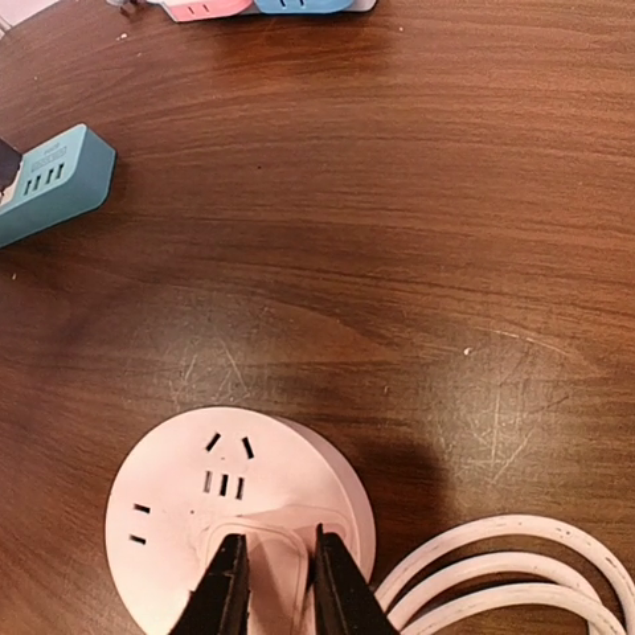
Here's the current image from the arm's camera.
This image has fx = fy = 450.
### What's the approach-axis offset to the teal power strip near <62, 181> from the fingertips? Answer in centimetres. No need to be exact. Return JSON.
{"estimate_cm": 18}

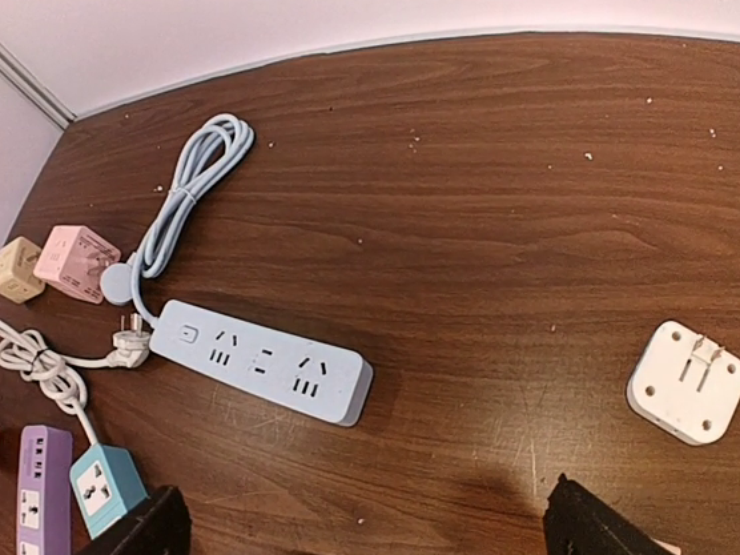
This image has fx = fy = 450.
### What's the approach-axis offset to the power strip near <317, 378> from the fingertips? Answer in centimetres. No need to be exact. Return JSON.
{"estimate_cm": 15}

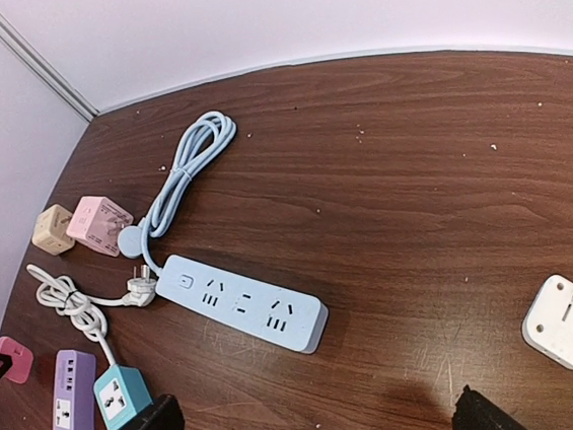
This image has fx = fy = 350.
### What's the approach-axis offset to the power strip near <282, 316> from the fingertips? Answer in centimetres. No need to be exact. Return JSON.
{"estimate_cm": 15}

